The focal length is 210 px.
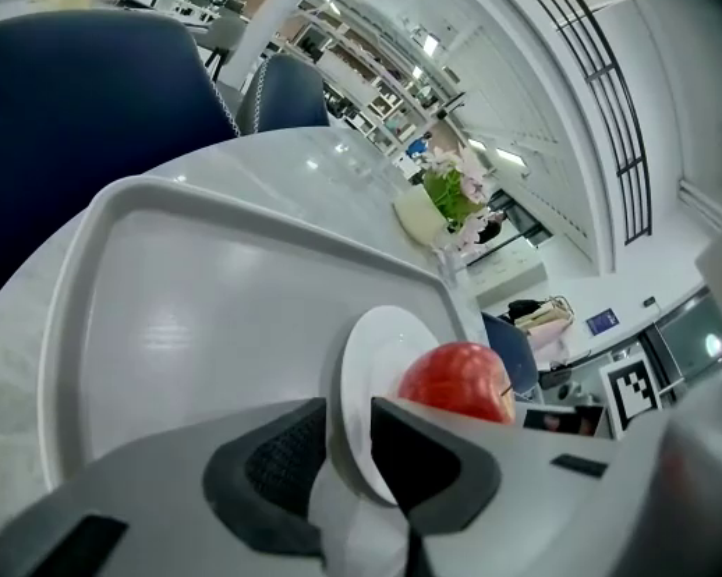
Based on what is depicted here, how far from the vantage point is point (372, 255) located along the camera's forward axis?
0.212 metres

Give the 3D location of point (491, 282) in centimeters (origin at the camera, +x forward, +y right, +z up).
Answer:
(365.2, 244.7, 13.4)

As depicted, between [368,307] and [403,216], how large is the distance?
29.7 cm

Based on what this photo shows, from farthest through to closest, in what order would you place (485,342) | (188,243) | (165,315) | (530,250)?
(530,250) > (485,342) > (188,243) > (165,315)

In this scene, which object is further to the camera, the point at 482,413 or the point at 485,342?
the point at 485,342

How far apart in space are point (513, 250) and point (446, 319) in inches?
175.25

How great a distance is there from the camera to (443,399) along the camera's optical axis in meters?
0.110

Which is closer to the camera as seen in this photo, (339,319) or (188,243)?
(188,243)

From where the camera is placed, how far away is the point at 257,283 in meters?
0.120

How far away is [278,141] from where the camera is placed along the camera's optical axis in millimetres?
250

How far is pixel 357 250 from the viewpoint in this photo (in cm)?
19.6

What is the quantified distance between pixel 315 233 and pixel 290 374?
0.106m

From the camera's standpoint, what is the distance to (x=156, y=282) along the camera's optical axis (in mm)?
77

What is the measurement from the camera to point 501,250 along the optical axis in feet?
12.758

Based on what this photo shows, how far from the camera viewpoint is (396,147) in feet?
6.962

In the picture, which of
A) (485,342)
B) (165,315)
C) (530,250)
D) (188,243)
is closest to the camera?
(165,315)

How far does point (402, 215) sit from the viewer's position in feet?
1.390

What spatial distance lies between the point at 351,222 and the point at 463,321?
1.097 ft

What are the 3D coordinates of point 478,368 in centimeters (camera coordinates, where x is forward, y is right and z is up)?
(11.7, 7.3, -4.9)

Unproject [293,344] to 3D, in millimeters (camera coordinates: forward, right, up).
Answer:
(118, -40, -33)

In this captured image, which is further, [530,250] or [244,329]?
[530,250]

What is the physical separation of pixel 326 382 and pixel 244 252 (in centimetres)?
9.7

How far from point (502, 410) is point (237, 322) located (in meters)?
0.161
